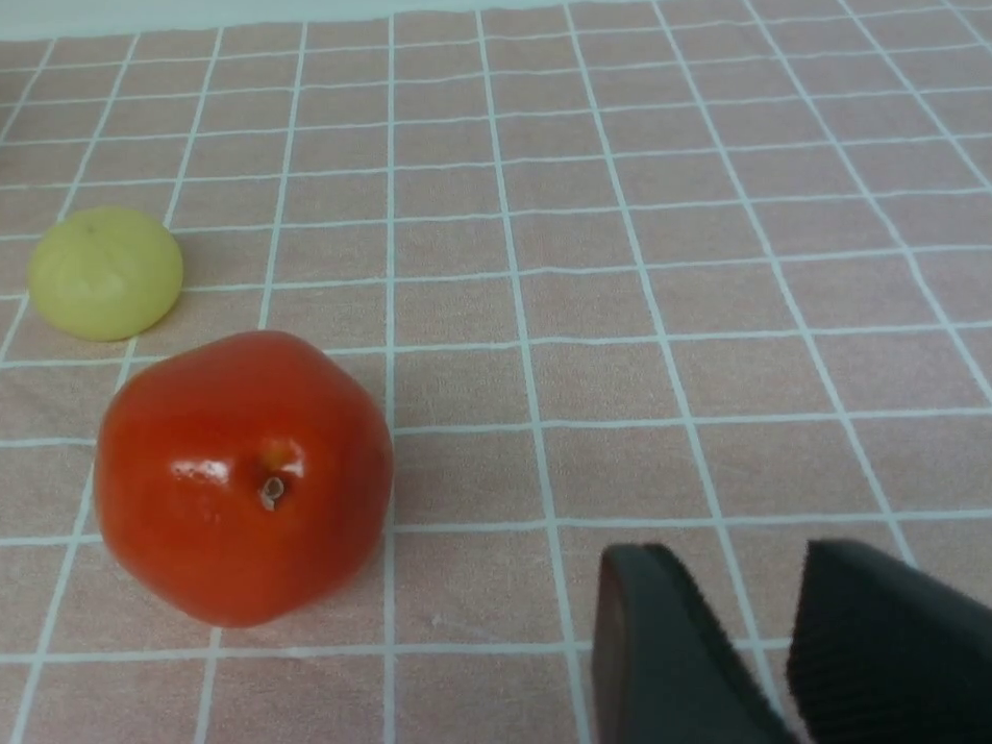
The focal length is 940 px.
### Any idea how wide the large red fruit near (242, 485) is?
8 centimetres

